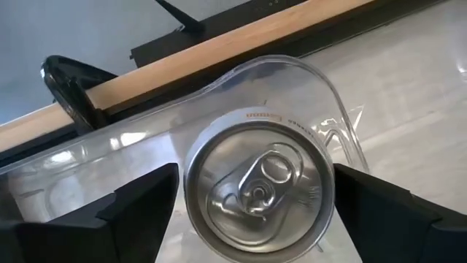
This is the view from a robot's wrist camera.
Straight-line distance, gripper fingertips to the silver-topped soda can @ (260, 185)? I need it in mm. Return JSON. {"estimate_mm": 19}
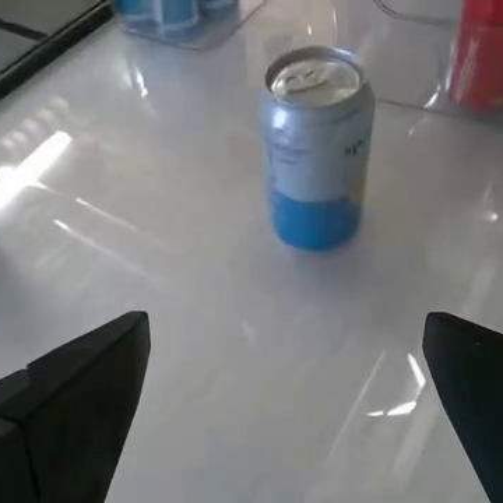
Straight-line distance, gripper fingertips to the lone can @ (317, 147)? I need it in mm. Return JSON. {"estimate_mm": 166}
